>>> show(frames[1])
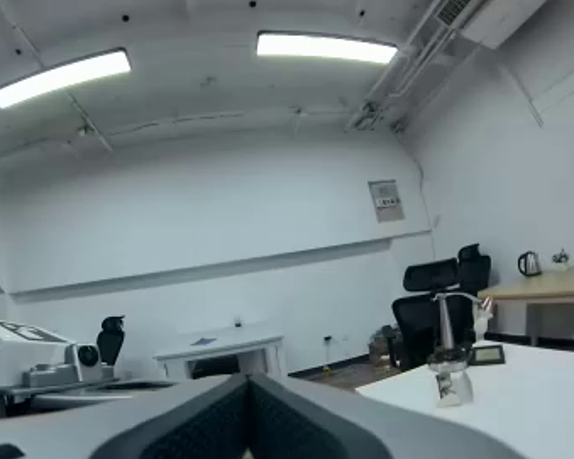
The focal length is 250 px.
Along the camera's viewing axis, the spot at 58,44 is 140 centimetres out.
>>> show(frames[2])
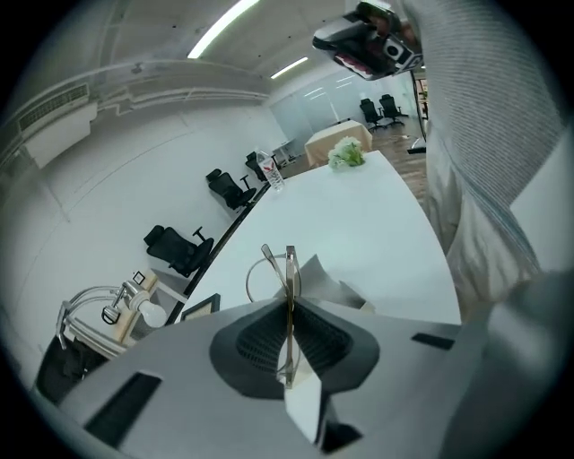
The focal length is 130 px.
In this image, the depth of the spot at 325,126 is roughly 383 centimetres.
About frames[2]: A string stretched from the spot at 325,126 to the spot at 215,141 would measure 353 centimetres.
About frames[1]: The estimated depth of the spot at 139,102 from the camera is 235 centimetres.
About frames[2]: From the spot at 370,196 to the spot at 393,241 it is 15 centimetres.
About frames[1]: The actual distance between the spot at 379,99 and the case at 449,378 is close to 330 centimetres.
